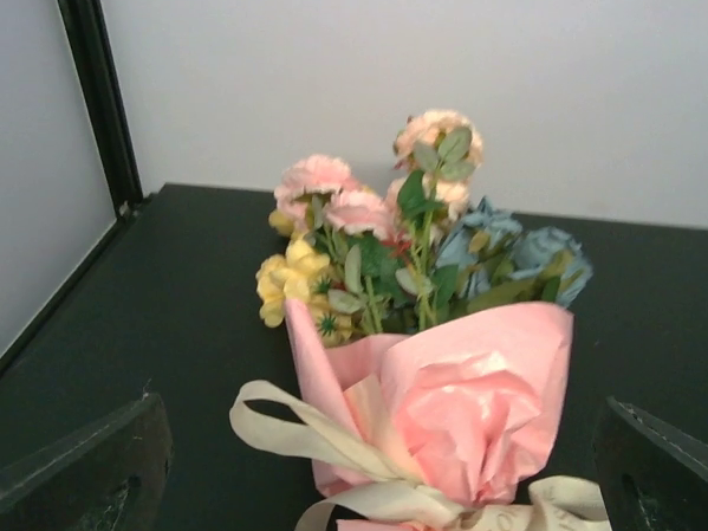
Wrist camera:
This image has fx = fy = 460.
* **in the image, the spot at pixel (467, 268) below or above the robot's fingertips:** Above.
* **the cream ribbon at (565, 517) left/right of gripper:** Right.
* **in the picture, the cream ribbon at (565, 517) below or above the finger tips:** Below.
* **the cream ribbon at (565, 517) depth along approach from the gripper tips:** 0.090m.
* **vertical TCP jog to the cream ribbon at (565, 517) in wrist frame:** 0.151m down.
